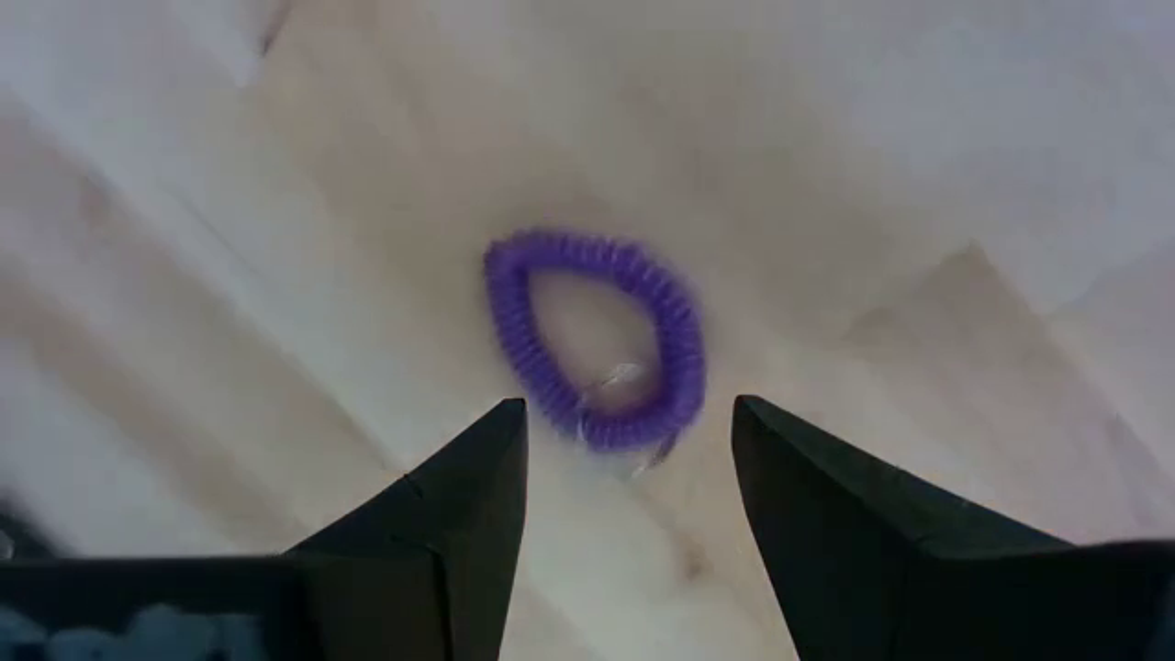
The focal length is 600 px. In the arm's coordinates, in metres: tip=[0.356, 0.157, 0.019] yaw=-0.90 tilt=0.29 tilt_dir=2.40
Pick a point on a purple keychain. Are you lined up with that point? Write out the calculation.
Purple keychain: pixel (614, 263)
Going straight down, the gripper lands at: (664, 374)
Gap right in the image ≈ -0.011 m
Gap up in the image ≈ 0.024 m
Image right, in the arm's axes = (cos(yaw), sin(yaw)) = (cos(-0.90), sin(-0.90)) = (0.622, -0.783)
Image up, in the arm's axes = (-sin(yaw), cos(yaw)) = (0.783, 0.622)
Move = gap right × image right + gap up × image up = -0.011 × (0.622, -0.783) + 0.024 × (0.783, 0.622) = (0.012, 0.024) m
New position = tip + move = (0.356, 0.157) + (0.012, 0.024) = (0.368, 0.181) m
Distance to move = √(0.012² + 0.024²) = 0.027 m
Lined up (within 0.02 m)? 0.027 ≥ 0.02, so no
